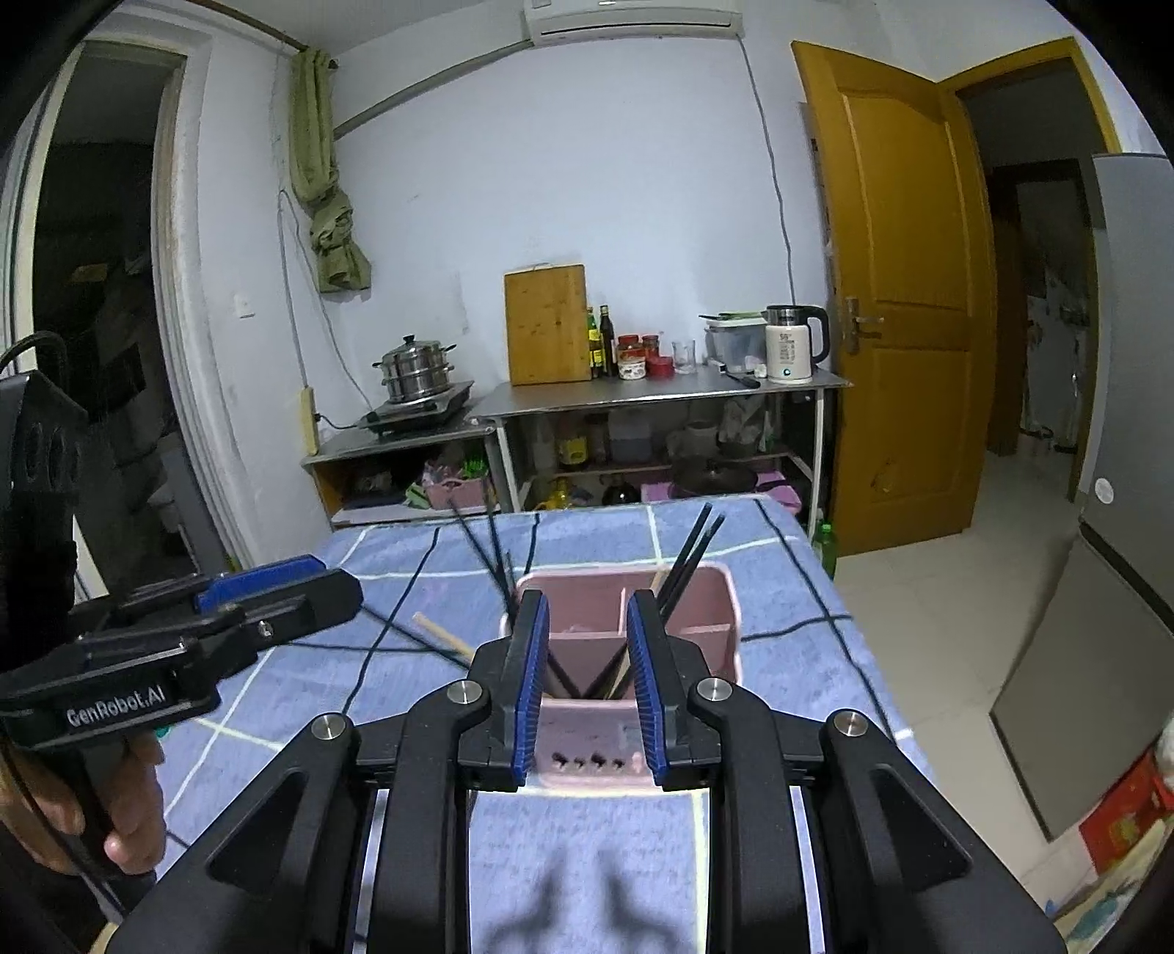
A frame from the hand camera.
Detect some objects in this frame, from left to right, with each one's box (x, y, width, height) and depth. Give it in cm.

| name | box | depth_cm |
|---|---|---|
| wooden cutting board | [504, 265, 87, 120] | 156.7 |
| clear plastic container | [531, 415, 27, 59] | 166.8 |
| glass jar | [586, 414, 22, 51] | 166.4 |
| dark glass bottle | [602, 476, 39, 30] | 176.5 |
| clear plastic container | [608, 408, 45, 57] | 164.3 |
| glass jar | [617, 335, 29, 45] | 152.6 |
| clear plastic container | [704, 317, 63, 57] | 141.3 |
| white electric kettle | [764, 305, 67, 78] | 119.3 |
| green plastic bottle | [812, 522, 26, 57] | 137.6 |

